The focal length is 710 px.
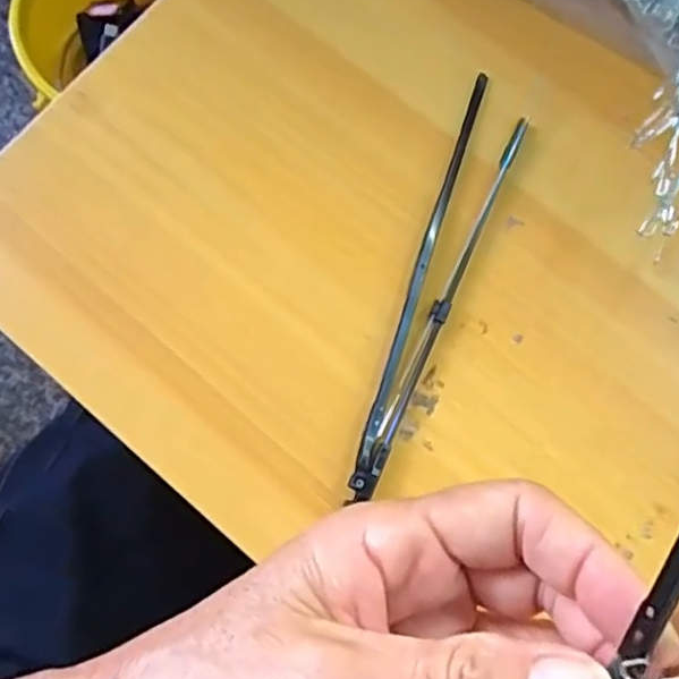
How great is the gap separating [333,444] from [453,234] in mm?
97

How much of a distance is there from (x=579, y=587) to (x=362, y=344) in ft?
0.456

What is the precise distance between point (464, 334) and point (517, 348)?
0.071ft

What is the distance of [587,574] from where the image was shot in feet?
0.533

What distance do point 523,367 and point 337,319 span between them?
0.076m

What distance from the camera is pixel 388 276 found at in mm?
288

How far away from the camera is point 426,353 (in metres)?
0.279

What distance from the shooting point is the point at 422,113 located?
0.302m

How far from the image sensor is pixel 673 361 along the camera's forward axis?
28.1 cm

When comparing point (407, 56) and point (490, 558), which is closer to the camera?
point (490, 558)

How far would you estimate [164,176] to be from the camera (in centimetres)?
29.5

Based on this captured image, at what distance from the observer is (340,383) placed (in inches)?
11.02

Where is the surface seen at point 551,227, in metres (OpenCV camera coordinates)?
(0.087, -0.046, 0.292)

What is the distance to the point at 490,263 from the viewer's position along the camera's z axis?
28.8 cm

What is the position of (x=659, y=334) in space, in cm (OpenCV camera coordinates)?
(12.7, -0.2, 28.3)

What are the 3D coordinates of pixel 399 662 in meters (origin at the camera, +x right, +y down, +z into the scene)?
(0.013, 0.071, 0.158)

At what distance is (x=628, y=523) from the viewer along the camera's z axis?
26.9cm

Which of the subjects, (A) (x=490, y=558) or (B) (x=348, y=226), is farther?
(B) (x=348, y=226)

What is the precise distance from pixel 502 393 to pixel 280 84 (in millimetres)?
158

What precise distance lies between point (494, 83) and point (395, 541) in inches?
8.36
